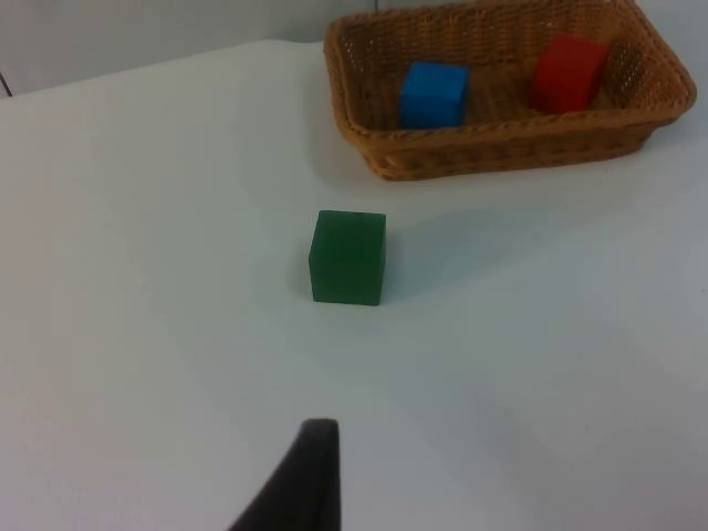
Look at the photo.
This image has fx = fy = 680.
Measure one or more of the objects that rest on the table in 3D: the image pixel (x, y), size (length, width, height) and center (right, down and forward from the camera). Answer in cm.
green cube: [346, 256]; [5.1, 4.8, 5.0]; [-0.2, -0.3, 49.7] cm

